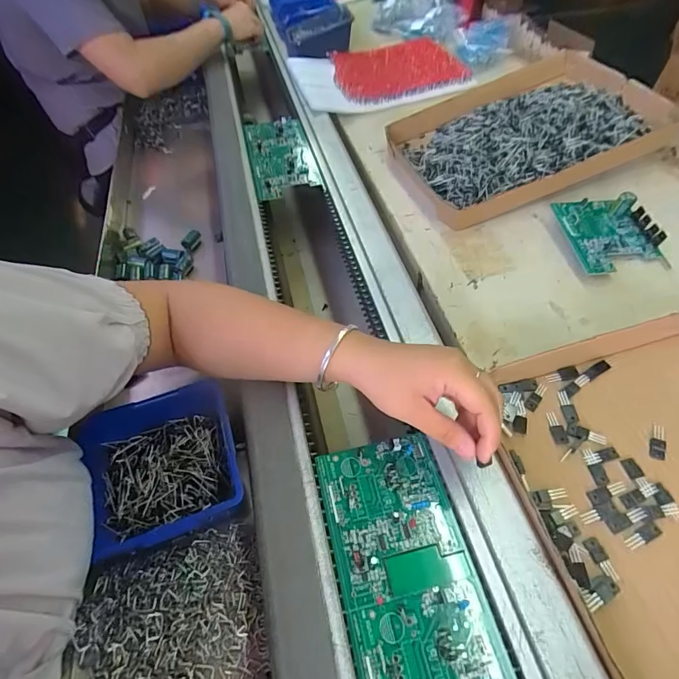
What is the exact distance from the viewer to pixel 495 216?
0.508 metres

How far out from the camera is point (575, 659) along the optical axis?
24.4cm

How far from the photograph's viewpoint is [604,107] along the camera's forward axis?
54.6 cm

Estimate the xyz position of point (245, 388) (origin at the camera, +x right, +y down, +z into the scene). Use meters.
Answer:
(-0.083, 0.044, 0.354)

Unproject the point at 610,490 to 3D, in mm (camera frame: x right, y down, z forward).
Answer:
(209, 117, 310)

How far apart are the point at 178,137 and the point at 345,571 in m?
0.857

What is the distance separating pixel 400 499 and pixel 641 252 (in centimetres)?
38.6

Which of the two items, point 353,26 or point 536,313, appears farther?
point 353,26

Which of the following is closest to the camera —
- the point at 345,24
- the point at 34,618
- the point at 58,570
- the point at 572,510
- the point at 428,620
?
the point at 34,618

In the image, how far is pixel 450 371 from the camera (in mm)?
270

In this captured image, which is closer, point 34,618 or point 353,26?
point 34,618

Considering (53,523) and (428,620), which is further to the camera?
(428,620)

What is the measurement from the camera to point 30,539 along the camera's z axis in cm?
22.3

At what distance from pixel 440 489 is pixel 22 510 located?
0.902 ft

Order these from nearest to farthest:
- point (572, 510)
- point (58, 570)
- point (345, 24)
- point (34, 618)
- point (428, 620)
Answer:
point (34, 618) < point (58, 570) < point (428, 620) < point (572, 510) < point (345, 24)

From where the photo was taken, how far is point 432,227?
516mm

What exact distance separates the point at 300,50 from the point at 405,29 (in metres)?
0.248

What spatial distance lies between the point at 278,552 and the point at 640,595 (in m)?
0.250

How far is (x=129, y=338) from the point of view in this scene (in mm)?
299

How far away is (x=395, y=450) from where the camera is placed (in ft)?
1.096

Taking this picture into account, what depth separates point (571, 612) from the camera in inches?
10.18

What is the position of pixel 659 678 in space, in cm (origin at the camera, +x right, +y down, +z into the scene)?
(19.9, 21.1, 25.0)

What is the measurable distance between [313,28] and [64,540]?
3.703ft
